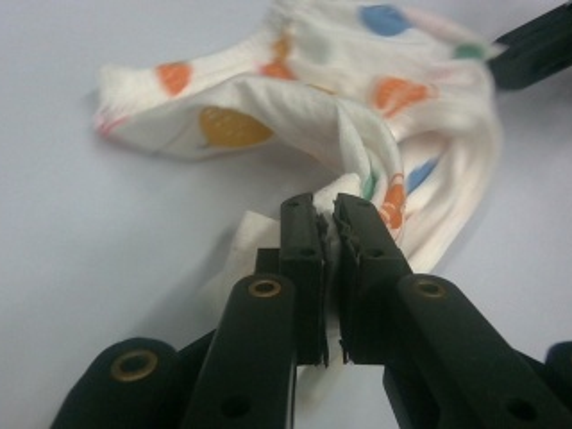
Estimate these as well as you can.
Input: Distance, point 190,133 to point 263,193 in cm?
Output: Estimated: 4.1 cm.
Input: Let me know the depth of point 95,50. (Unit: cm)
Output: 20.3 cm or so.
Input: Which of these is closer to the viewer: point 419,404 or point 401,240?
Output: I'd say point 419,404.
